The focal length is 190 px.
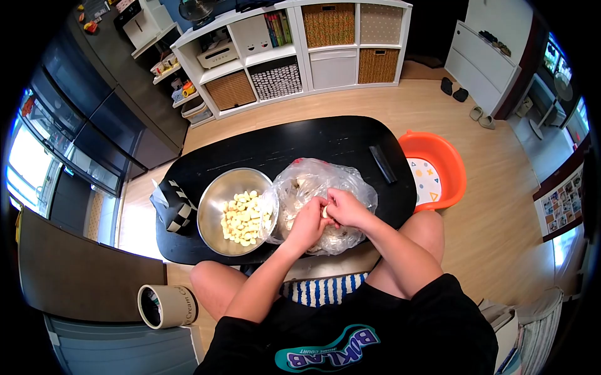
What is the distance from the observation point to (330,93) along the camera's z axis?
129.0cm

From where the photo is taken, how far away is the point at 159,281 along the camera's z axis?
84.6cm

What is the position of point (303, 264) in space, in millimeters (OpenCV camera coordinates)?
(6, 341, 898)

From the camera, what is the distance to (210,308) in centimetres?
39.4

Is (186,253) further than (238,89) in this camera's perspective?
No

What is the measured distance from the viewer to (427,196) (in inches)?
28.13

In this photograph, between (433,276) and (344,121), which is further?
(344,121)

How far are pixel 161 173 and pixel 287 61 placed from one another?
1.240m

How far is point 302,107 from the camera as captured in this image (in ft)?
4.181

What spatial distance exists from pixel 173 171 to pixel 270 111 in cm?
85.2

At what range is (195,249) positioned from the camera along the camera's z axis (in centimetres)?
55.5

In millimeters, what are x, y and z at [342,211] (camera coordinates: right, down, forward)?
(85, 35, 404)

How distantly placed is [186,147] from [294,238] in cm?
137.1

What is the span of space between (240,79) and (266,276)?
1286 millimetres

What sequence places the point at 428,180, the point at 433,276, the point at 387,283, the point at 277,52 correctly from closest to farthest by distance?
1. the point at 433,276
2. the point at 387,283
3. the point at 428,180
4. the point at 277,52

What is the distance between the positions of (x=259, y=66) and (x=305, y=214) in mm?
1131

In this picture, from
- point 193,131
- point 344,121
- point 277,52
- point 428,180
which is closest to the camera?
point 344,121

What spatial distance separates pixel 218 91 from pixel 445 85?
2.015 m

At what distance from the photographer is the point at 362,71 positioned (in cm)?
116.9

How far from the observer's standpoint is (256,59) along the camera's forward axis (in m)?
1.038

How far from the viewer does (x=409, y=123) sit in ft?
3.621

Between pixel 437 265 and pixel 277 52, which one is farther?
pixel 277 52

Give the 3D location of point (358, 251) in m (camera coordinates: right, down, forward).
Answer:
(0.258, 0.261, 0.841)
